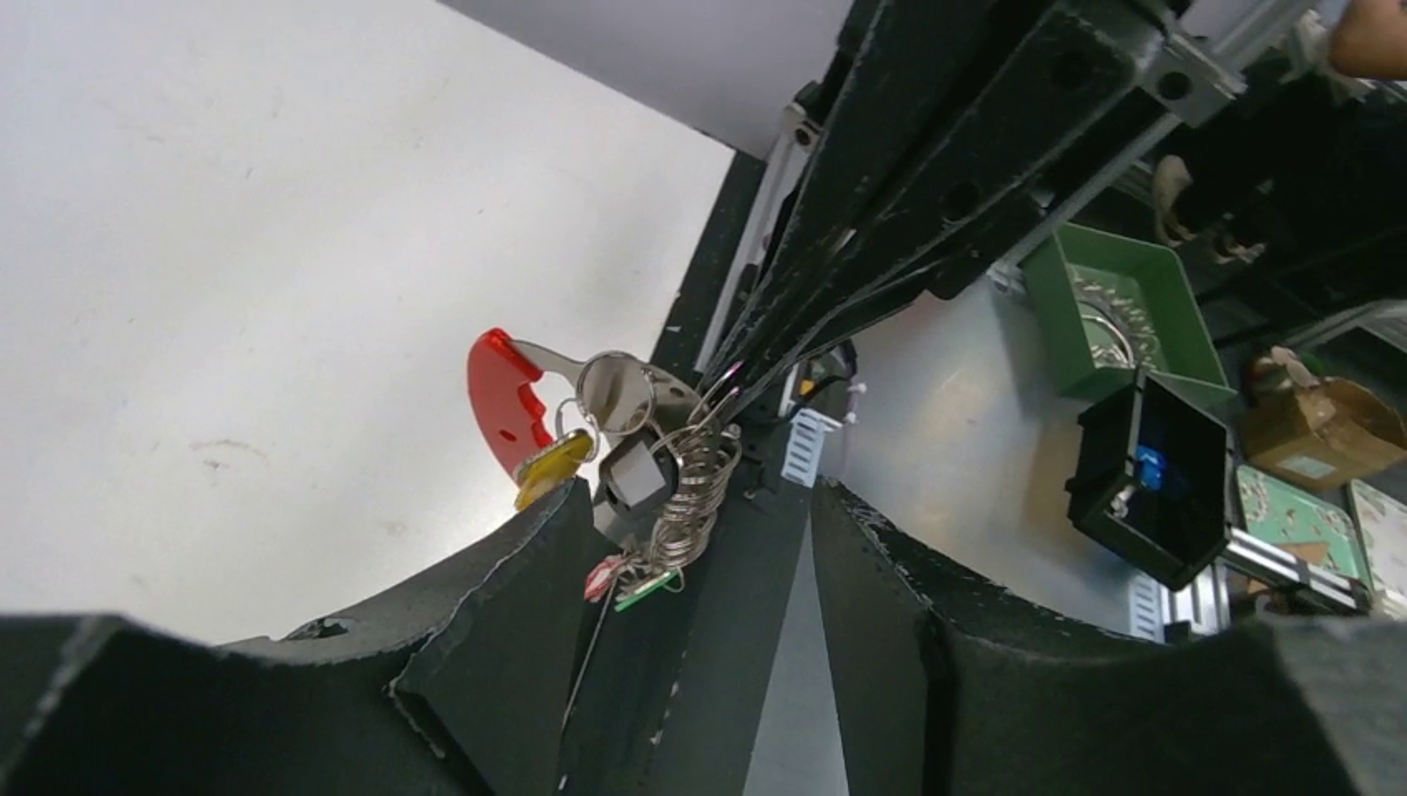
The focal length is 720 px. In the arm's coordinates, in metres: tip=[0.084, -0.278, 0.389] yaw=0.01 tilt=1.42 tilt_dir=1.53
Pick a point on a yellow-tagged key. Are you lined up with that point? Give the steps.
Yellow-tagged key: at (564, 456)
Spot straight below the gripper: (510, 717)
Offset right in the image ≈ -0.022 m (as if seen from straight overhead; perspective puts the point's pixel right of the landing spot)
Offset up in the image ≈ 0.034 m
Image right, in the arm's axes = (cos(yaw), sin(yaw)) = (cos(0.01), sin(0.01)) = (1.000, 0.010)
Image up, in the arm's axes = (-sin(yaw), cos(yaw)) = (-0.010, 1.000)
Move = offset right · image right + offset up · image up = -0.022 · (1.000, 0.010) + 0.034 · (-0.010, 1.000) = (-0.022, 0.034) m
Target = tip + move = (0.084, -0.278) + (-0.022, 0.034) = (0.062, -0.244) m
Distance to move = √((-0.022)² + 0.034²) = 0.040 m
Lined up (within 0.02 m)? 0.040 ≥ 0.02, so no
